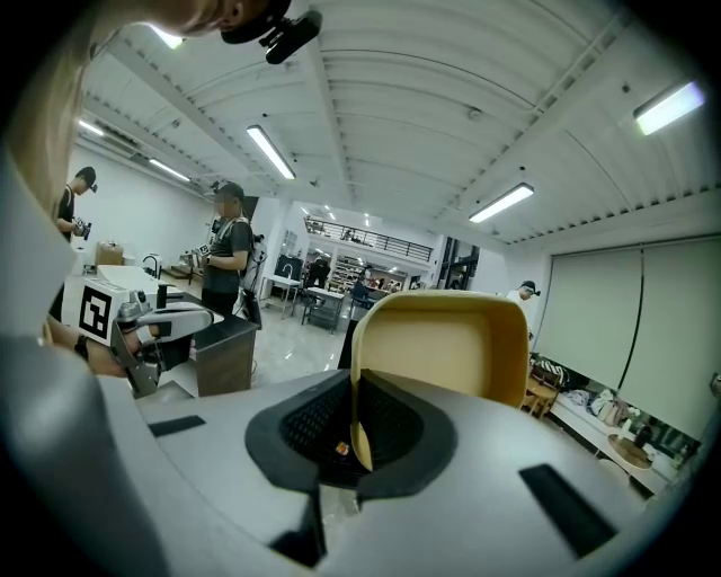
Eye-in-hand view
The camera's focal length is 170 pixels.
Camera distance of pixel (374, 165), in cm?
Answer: Roughly 219.3 cm.
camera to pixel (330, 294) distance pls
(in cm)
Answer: Roughly 317.6 cm.
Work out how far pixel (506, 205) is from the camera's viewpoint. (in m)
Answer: Roughly 1.569 m.
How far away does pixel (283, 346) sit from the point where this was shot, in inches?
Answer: Roughly 92.4 in.
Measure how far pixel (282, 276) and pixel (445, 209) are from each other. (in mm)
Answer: Roughly 3691 mm.
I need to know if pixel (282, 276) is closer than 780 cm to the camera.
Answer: Yes.
